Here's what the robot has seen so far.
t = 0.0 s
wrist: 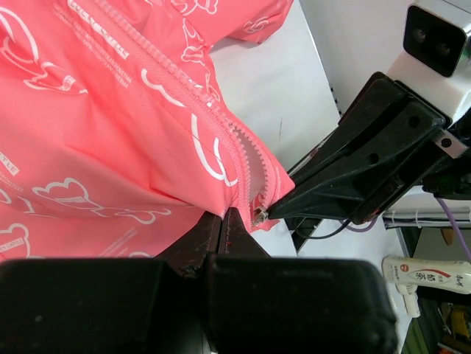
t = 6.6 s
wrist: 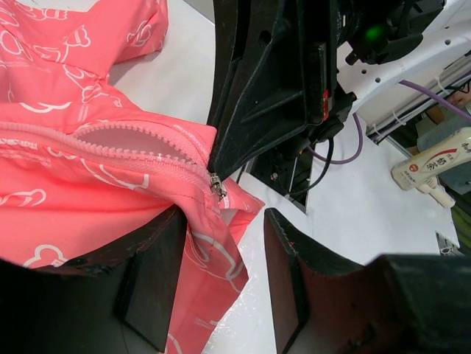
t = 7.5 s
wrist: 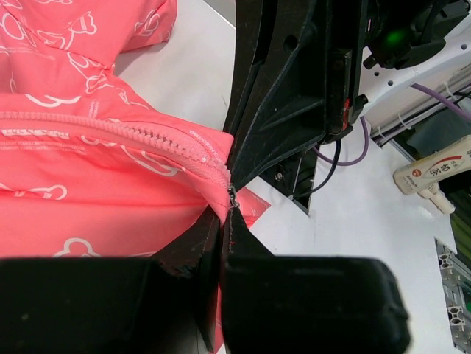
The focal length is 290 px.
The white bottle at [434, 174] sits twenty-five inches from the camera.
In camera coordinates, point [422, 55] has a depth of ten inches.
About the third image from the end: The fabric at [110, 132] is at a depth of six inches.
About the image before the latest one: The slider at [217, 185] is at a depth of six inches.
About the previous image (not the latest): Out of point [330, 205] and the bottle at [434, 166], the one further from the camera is the bottle at [434, 166].
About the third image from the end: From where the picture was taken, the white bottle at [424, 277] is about twenty-six inches away.
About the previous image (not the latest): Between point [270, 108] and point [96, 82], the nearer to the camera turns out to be point [270, 108].
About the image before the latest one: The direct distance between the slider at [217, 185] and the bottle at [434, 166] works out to twenty-six inches.
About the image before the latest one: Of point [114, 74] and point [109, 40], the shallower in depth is point [109, 40].
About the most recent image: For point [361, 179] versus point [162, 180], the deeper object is point [361, 179].
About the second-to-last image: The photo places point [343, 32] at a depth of eight inches.
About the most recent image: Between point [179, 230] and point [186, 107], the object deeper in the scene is point [186, 107].
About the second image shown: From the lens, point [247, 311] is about thirteen inches away.
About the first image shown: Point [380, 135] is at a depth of eight inches.
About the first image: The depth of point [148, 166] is six inches.
